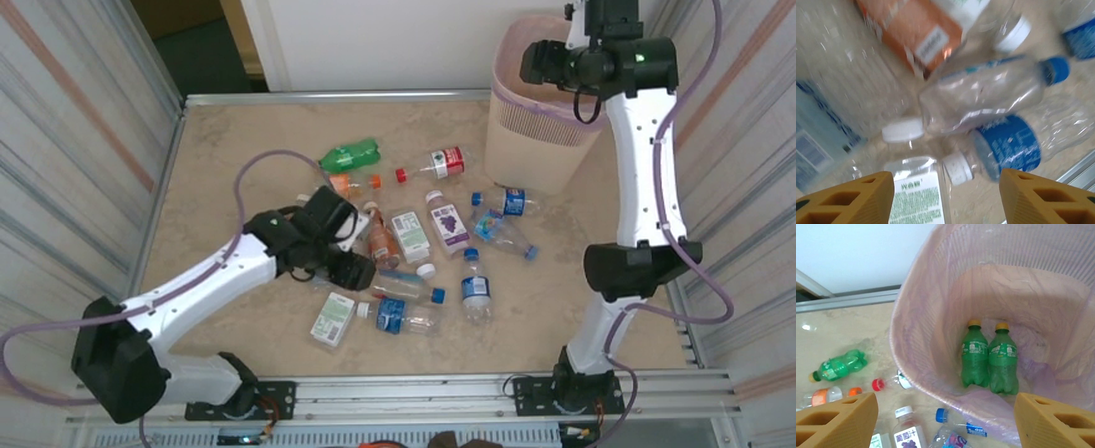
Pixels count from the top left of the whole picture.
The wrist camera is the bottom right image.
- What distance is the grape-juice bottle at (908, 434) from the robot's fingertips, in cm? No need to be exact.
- About 37cm.
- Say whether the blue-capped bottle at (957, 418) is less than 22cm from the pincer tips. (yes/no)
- No
